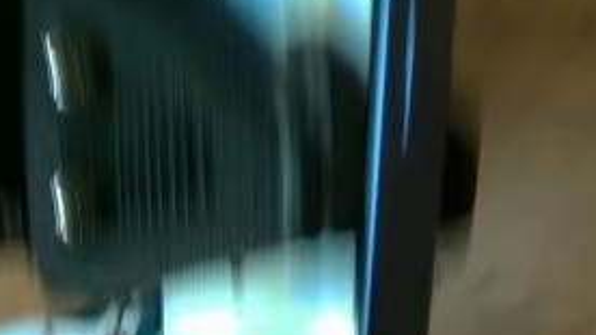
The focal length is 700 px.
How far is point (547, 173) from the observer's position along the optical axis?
0.292 m

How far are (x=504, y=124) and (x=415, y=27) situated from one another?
0.841 ft

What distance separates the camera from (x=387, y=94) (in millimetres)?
68

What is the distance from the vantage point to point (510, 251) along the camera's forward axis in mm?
325

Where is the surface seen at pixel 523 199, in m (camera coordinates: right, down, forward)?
(0.101, 0.014, 0.309)

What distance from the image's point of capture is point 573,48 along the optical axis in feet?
0.861

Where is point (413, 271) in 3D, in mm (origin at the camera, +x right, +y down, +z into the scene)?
(12, 11, 72)

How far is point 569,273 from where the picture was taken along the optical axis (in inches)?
11.48

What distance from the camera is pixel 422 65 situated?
0.068 meters

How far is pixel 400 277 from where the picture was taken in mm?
72

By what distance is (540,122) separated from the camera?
0.288m

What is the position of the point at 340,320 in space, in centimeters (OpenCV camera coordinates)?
(0.5, 1.7, 7.7)

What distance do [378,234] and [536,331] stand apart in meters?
0.279

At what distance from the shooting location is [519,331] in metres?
0.333
